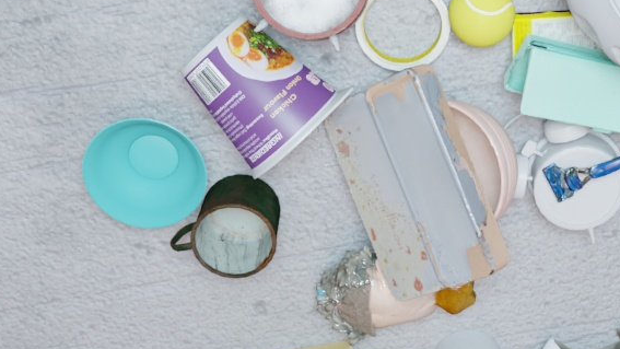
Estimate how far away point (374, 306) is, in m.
1.05
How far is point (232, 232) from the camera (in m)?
1.00
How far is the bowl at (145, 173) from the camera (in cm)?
102.5
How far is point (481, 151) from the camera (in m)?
0.98
